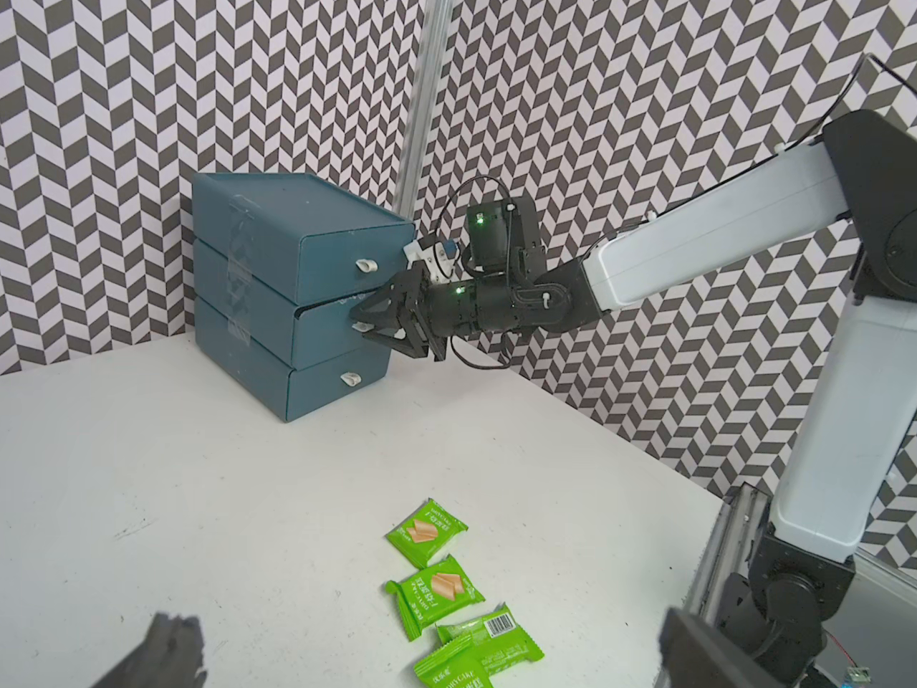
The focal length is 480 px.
(1) Work out how far left or right the bright green packet at <435, 593> is from the claw. Measure in cm. Reply in plain English.
Solution: Looks like 2.8cm to the right.
(2) How far from the tips of my gripper is the green cookie packet at <430, 527>? Measure in cm. Reply in plain English.
Solution: Roughly 42.1cm.
(3) Would the bright green packet at <435, 593> remain out ahead of the end effector after it moves 40cm forward? Return a boolean.
Solution: false
